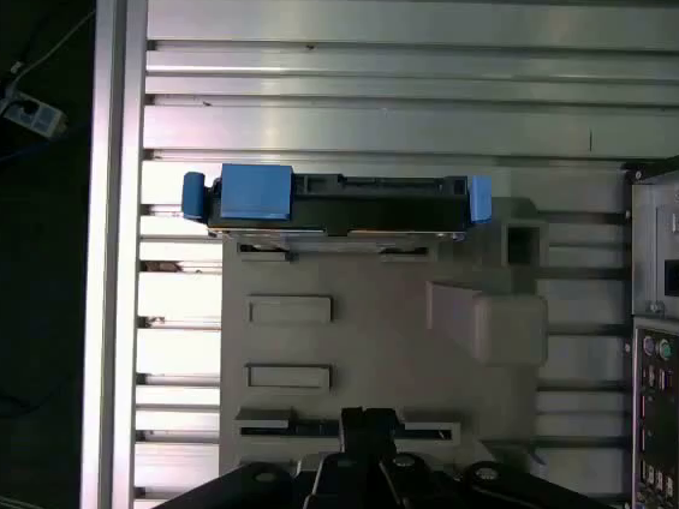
Straight-line distance, the power strip at <7, 99> to the dark floor at <12, 315>: 52.0 cm.
Straight-line distance, the point at <555, 298> to the point at <225, 136>: 26.1 cm.
Straight-line distance, the point at <624, 41> to the point at <12, 233>: 128.2 cm.
Straight-line distance, the point at <307, 105> to the point at <412, 192>: 18.5 cm.
Comparing the dark floor at <12, 315> with the point at <412, 192>, the object at greater depth is the dark floor at <12, 315>.
